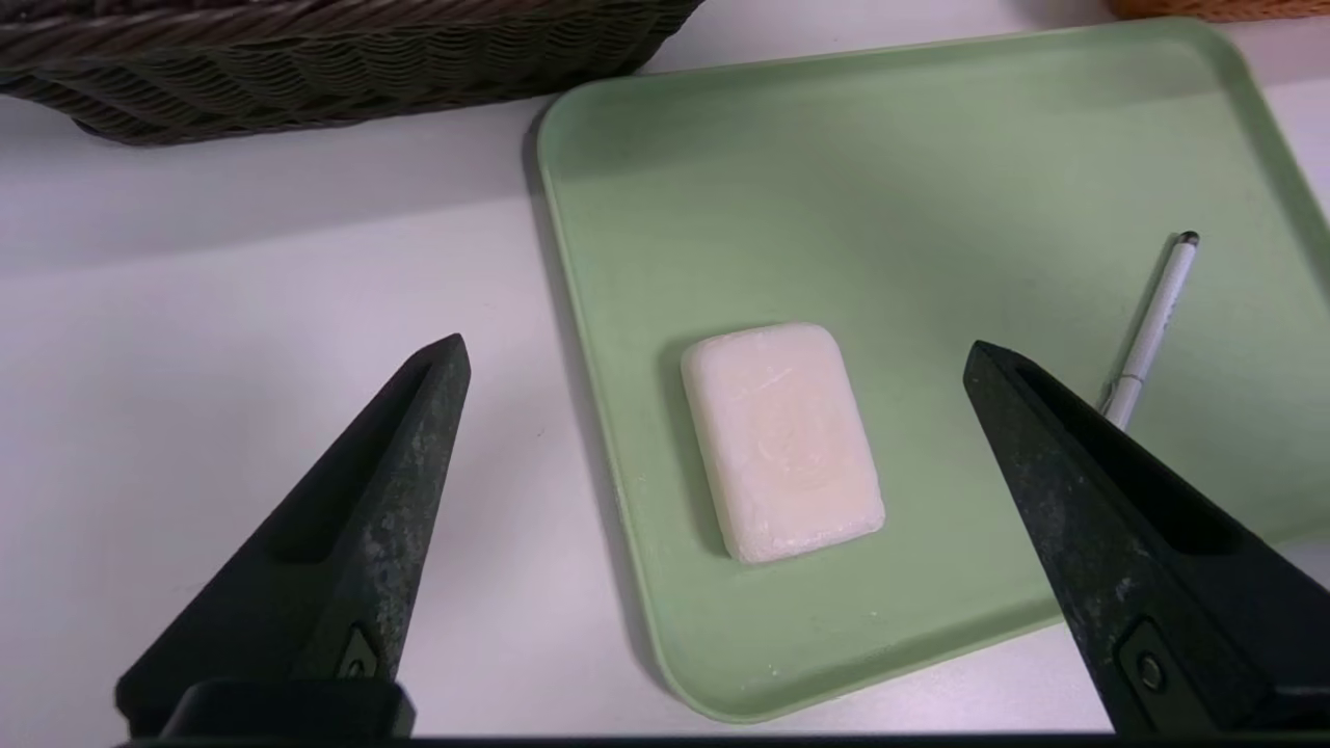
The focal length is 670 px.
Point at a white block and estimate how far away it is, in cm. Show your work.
Location: (792, 474)
Edges: (755, 329), (810, 550)
Size in the image = sqrt((810 - 755)^2 + (550 - 329)^2) = 228 px
Actual size: about 8.4 cm
Depth = focal length * actual size / size in the image = 670 * 8.4 / 228 = 24.7 cm
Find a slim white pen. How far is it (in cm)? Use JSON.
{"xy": [1124, 393], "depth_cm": 29.7}
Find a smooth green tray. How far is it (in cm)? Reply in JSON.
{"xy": [926, 198], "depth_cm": 31.9}
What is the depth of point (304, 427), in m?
0.254
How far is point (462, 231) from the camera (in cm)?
28.4
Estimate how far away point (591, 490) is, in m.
0.262
